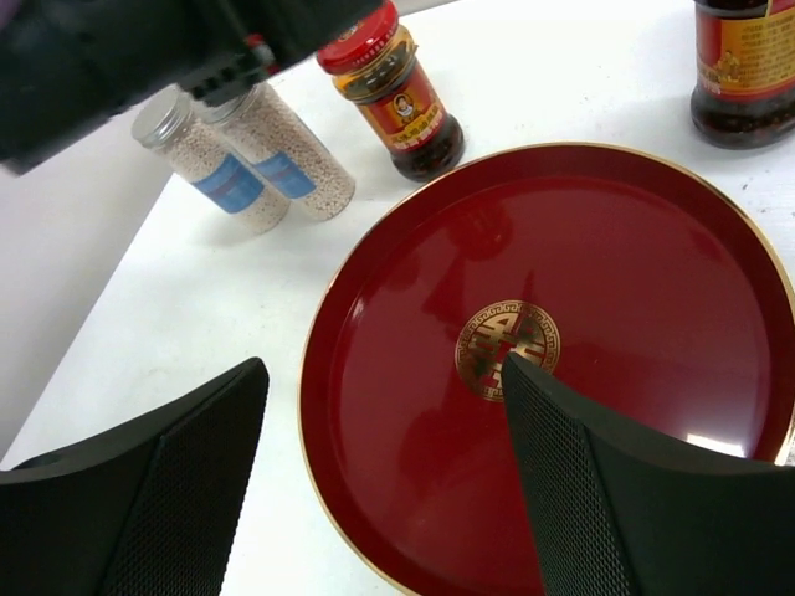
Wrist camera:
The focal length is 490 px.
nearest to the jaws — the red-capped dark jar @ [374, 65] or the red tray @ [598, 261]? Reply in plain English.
The red tray is nearer.
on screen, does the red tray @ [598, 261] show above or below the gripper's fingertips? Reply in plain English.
In the 2D image, the red tray @ [598, 261] is above the gripper's fingertips.
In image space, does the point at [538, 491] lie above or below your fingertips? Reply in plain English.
The point at [538, 491] appears below the fingertips in the picture.
